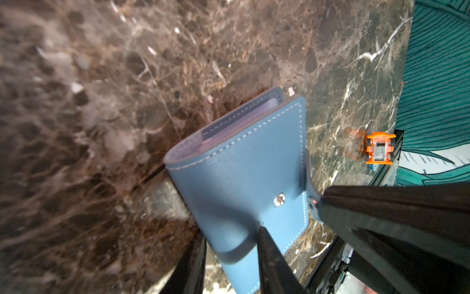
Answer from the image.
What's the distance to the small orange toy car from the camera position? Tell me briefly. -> About 226 mm from the camera.
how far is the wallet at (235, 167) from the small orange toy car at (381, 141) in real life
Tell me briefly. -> It's about 255 mm.
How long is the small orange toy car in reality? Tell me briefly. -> Roughly 45 mm at its longest.
